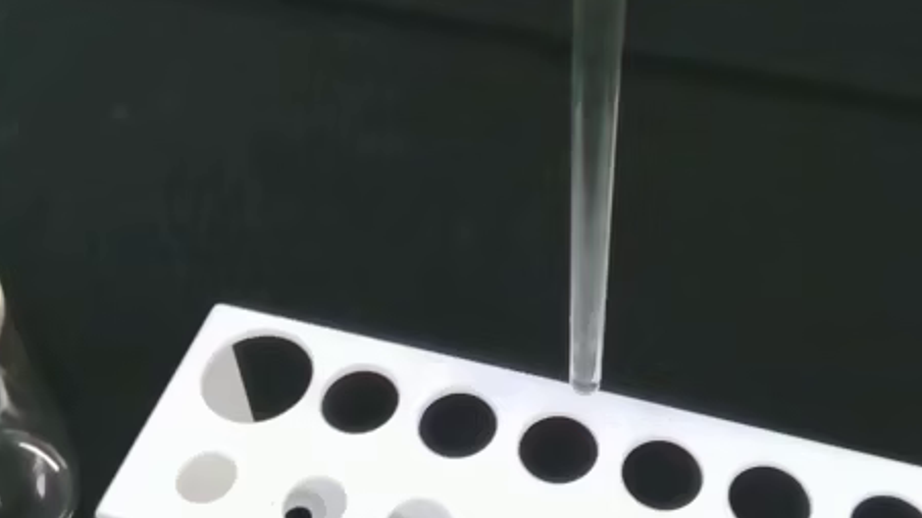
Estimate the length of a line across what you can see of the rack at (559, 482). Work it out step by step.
Real size ≈ 21.2 cm
Edge pixels: (123, 464), (910, 464)
Apparent size = 910 - 123 = 787 px
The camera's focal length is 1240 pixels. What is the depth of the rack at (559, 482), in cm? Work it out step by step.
Depth = focal length × real size / apparent size = 1240 × 21.2 / 787 = 33.4 cm
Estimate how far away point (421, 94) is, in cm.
57.0
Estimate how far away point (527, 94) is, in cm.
57.0
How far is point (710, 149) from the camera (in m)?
0.544
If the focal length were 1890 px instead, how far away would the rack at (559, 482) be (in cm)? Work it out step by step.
Depth = focal length × real size / apparent size = 1890 × 21.2 / 787 = 50.9 cm
